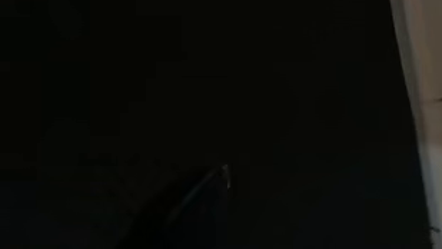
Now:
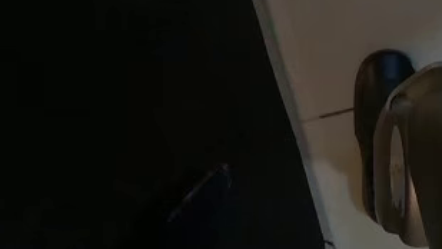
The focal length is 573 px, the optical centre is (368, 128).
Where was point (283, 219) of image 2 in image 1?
[392, 200]
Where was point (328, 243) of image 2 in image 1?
[434, 230]
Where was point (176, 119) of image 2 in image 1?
[298, 89]
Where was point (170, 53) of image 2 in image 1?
[299, 23]
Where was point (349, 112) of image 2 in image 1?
out of view
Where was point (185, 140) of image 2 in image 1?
[304, 111]
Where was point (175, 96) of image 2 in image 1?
[299, 66]
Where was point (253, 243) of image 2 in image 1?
[360, 221]
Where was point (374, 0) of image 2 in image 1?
out of view
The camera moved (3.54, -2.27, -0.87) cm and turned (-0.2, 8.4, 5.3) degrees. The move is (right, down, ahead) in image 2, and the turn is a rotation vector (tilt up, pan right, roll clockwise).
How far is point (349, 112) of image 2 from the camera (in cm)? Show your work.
Match in image 1: out of view, so can't triangulate
Depth by eye ≈ 60.3 cm
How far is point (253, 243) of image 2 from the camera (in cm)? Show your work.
Match in image 1: (360, 221)
Lens distortion: small
Corrected for the turn = (360, 221) rotated by (0.2, -8.4, -5.3) degrees = (284, 224)
Parallax in x = 284 − 253 = 31 px
Pixels from centre = 284 − 368 = -84 px
Depth = (focal length × move right − pixels from centre × move ahead) / parallax = (573 × 3.54 − (-84) × (-0.87)) / 31 = (2028.42 − 73.08) / 31 = 1955.34 / 31 = 63.1 cm
